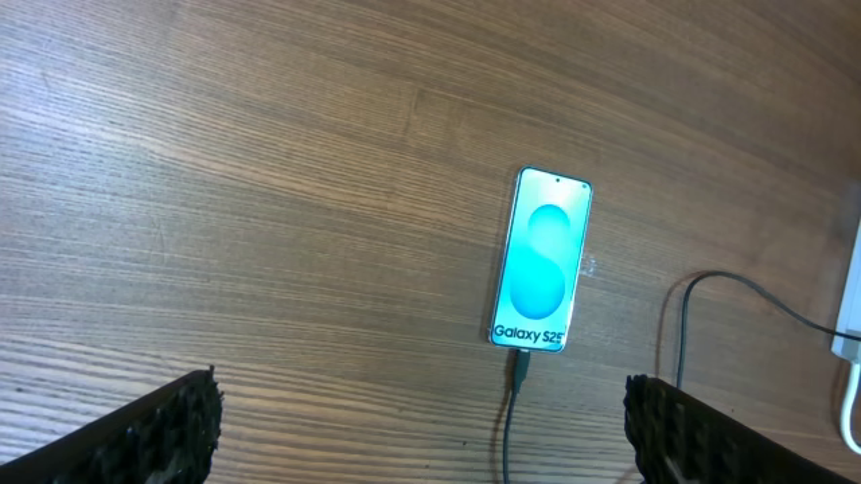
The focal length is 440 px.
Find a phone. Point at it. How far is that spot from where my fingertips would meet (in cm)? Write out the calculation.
Where the fingertips would meet: pixel (426, 397), depth: about 9.5 cm
Phone: pixel (533, 308), depth: about 35.6 cm
Forward = object depth - fingertip depth = 35.6 - 9.5 = 26.1 cm
Right of the fingertips: about 8.4 cm
Down from the fingertips: about 1.9 cm
Distance = sqrt(forward^2 + right^2 + down^2) = sqrt(26.1^2 + 8.4^2 + 1.9^2) = 27.5 cm
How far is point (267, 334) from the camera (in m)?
0.302
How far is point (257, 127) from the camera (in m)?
0.295
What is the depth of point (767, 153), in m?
0.443
